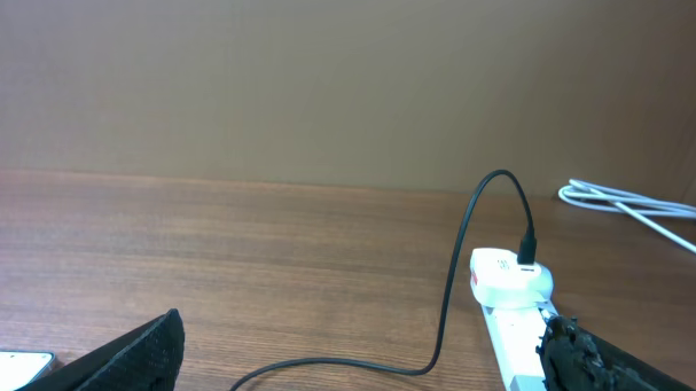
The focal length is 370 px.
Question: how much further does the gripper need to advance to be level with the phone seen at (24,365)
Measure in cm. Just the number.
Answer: 13.5

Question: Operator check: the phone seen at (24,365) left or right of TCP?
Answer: left

